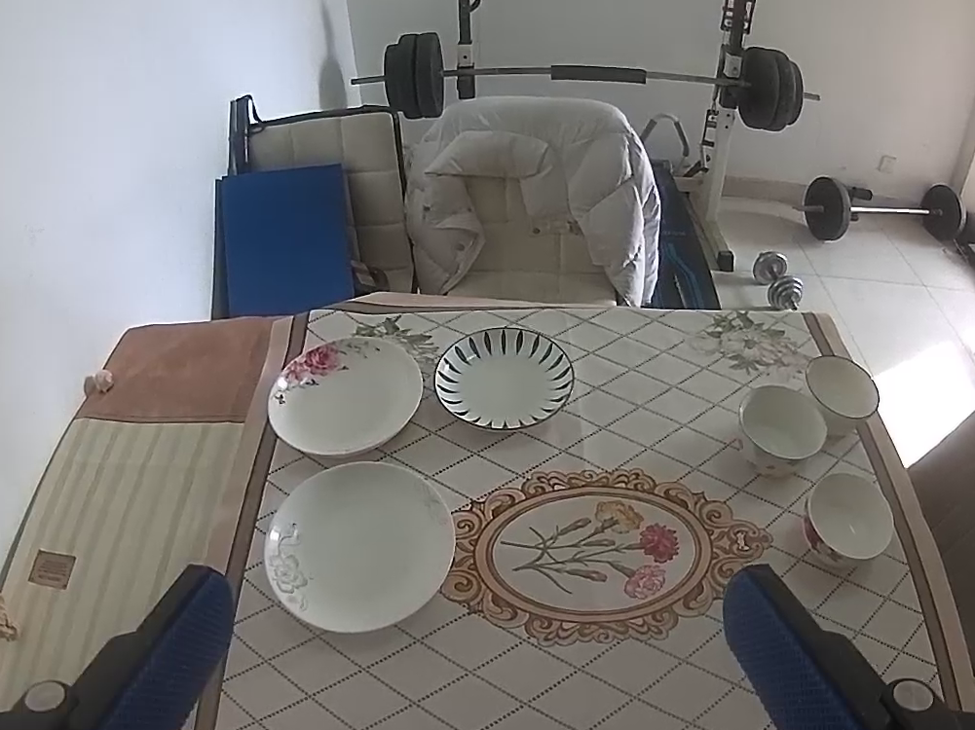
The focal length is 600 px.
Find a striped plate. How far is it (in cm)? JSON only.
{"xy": [504, 377], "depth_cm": 80.2}
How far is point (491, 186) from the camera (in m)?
1.294
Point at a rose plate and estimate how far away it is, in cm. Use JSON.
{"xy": [346, 397], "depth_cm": 79.3}
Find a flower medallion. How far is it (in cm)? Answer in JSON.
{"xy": [598, 545], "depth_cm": 62.5}
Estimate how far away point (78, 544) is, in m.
0.643
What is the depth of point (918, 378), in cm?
170.2
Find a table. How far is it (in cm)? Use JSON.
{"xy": [570, 724], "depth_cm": 49.6}
